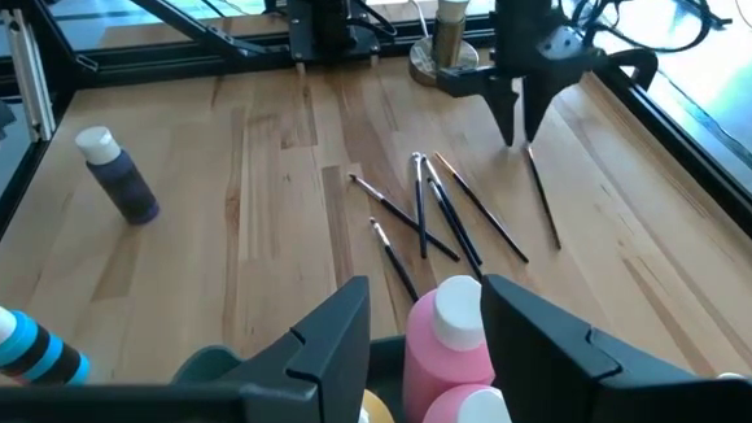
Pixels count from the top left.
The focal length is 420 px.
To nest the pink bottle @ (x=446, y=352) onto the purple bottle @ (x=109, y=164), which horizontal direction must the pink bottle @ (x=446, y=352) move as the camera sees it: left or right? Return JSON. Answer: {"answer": "left"}
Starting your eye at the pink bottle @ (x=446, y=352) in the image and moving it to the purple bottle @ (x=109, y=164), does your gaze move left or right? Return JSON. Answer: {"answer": "left"}
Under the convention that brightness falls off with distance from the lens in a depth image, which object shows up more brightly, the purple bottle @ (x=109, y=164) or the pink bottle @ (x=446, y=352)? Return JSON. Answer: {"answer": "the pink bottle"}
